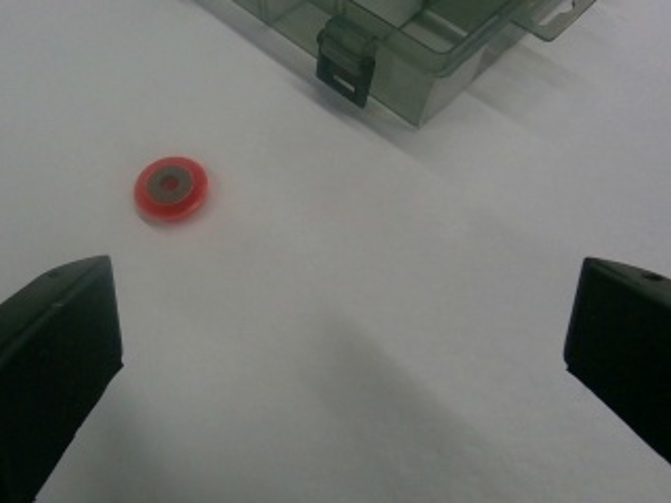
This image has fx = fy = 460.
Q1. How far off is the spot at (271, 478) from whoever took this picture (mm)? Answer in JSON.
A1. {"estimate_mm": 139}

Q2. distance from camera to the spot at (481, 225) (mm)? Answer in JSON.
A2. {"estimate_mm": 182}

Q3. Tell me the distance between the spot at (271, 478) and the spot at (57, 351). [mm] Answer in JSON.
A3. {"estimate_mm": 94}

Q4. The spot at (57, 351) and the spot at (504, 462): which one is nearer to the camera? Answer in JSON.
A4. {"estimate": "spot at (57, 351)"}

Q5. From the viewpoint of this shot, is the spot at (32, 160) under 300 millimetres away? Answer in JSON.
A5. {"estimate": true}

